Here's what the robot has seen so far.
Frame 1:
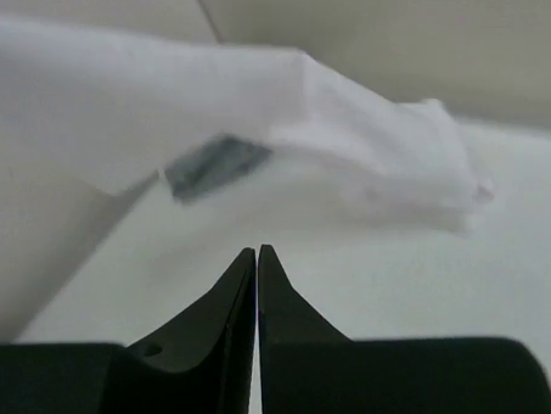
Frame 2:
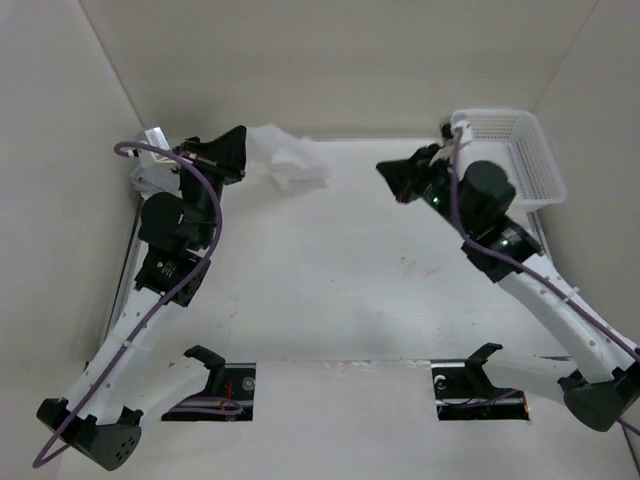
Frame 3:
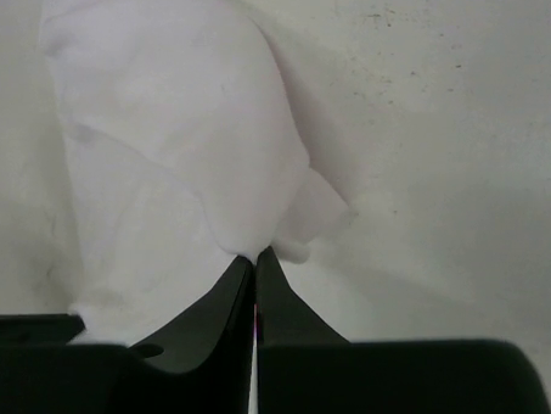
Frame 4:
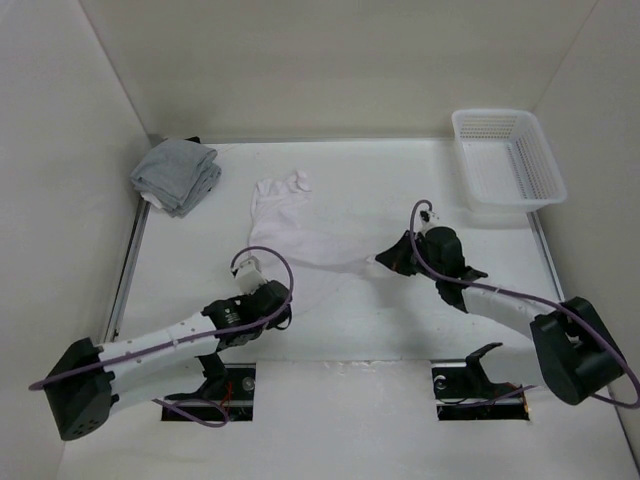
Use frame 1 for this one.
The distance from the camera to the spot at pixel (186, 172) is 76.8 centimetres.
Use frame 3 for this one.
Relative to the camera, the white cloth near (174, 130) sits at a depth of 29.1 centimetres.
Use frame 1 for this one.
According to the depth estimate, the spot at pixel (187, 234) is 75.1 centimetres from the camera.
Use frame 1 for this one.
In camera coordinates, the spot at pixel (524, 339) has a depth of 47.8 centimetres.
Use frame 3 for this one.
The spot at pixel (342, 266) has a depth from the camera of 22.1 centimetres.
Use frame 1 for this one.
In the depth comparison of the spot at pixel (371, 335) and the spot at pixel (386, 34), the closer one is the spot at pixel (371, 335).
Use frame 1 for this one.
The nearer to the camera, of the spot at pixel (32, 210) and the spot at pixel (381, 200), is the spot at pixel (381, 200).
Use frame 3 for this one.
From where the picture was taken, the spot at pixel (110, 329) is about 35.4 centimetres away.
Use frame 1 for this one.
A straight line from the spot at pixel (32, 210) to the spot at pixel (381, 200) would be 55.1 centimetres long.
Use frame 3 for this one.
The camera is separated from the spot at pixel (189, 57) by 28.3 centimetres.
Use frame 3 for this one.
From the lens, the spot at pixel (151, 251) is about 33.0 centimetres away.
